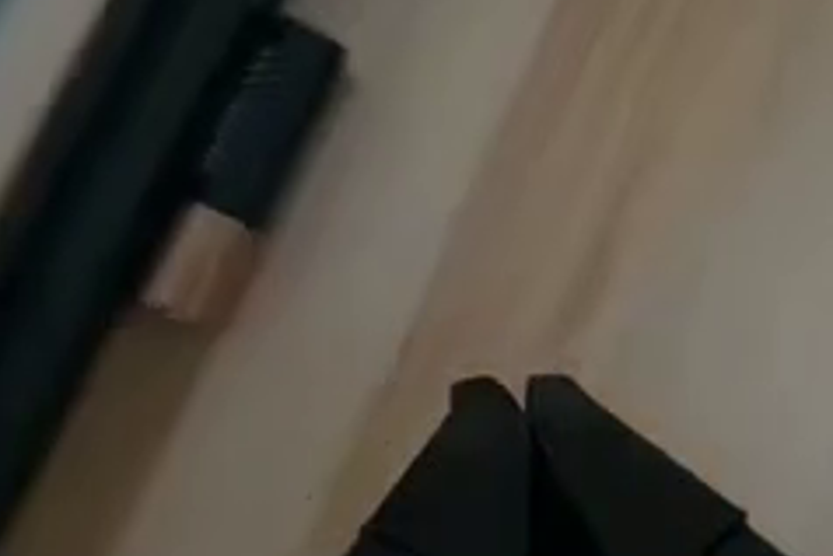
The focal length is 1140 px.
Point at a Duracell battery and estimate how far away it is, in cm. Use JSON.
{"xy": [271, 113], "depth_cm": 17.3}
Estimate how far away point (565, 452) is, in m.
0.086
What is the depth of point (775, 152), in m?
0.178
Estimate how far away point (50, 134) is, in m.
0.165
